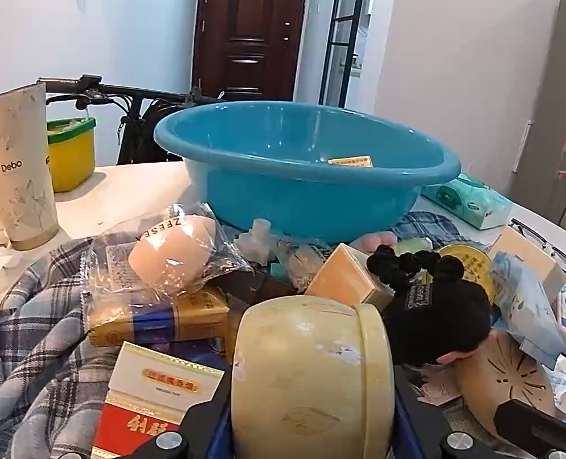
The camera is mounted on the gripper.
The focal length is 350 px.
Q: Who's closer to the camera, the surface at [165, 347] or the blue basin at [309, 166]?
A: The surface at [165, 347], I think.
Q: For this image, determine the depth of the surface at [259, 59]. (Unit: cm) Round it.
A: Roughly 370 cm.
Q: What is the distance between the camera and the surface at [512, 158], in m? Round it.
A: That's 1.66 m.
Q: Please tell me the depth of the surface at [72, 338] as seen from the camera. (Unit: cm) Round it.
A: Roughly 20 cm.
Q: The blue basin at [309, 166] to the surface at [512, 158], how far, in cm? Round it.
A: 193 cm or so.
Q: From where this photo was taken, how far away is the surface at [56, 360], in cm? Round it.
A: That's 18 cm.
